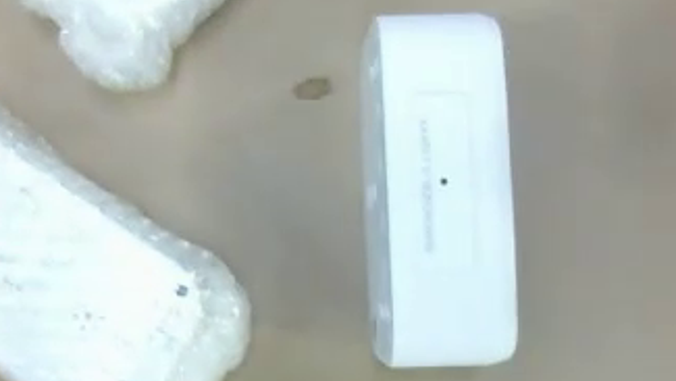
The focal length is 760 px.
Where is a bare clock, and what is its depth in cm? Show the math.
Position in the image: (439, 190)
Endpoints: (433, 16), (444, 365)
Size in the image = √((444 - 433)² + (365 - 16)²) = 349 px
Real size ≈ 13.0 cm
Depth = focal length × real size / size in the image = 760 × 13.0 / 349 = 28.3 cm
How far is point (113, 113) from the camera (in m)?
0.314
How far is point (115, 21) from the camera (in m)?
0.265
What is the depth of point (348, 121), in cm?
33.3
